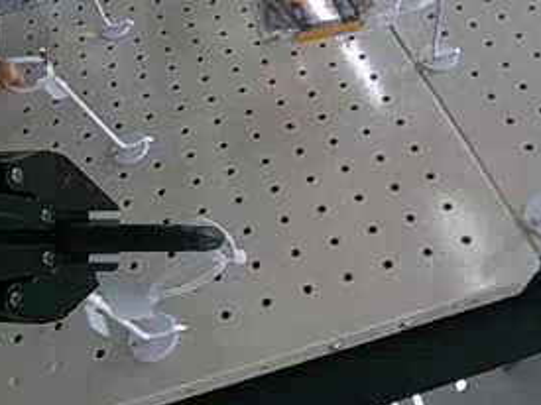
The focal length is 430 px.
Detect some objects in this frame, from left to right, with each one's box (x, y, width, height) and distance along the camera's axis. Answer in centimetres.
1. white plastic hook: [4, 49, 151, 116], 36.7 cm
2. white plastic hook: [94, 0, 42, 39], 45.5 cm
3. white plastic hook: [421, 0, 41, 73], 38.2 cm

